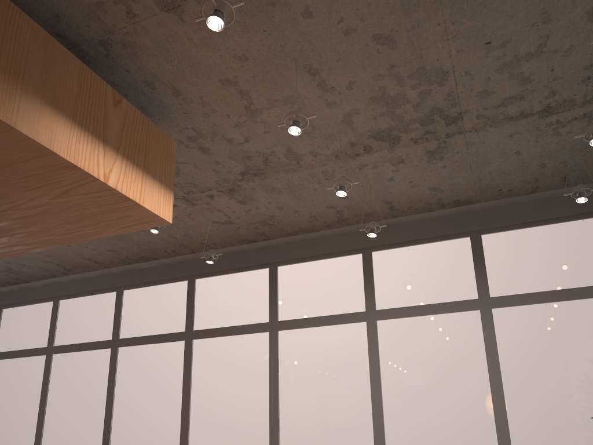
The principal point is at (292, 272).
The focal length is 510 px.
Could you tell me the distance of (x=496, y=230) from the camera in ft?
15.1

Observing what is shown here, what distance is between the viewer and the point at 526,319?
14.1 feet

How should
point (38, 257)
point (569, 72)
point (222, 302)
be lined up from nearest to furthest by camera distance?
point (569, 72), point (222, 302), point (38, 257)

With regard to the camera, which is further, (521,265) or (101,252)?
(101,252)

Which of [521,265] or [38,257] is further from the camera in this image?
[38,257]

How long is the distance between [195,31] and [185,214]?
2337 mm

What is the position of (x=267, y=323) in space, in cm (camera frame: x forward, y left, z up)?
(525, 26, -53)

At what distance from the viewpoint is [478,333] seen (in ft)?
14.5

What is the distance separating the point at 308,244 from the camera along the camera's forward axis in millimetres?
5275

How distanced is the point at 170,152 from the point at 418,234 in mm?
2563

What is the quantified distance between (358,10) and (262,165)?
162cm

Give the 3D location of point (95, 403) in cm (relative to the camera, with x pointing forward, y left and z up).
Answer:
(583, 225, -150)

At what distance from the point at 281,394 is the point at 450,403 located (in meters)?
1.58

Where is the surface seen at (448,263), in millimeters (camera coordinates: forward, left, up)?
(4696, -1431, 76)

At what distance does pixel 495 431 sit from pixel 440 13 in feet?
10.4

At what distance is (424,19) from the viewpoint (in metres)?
2.65

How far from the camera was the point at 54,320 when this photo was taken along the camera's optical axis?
644 centimetres

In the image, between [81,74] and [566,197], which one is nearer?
[81,74]

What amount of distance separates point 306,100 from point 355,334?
2369mm

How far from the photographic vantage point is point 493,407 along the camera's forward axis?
4.21 meters

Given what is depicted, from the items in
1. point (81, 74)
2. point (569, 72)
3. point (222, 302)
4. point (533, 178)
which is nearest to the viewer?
point (81, 74)

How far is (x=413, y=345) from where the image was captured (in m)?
4.61

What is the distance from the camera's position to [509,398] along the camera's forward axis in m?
4.19
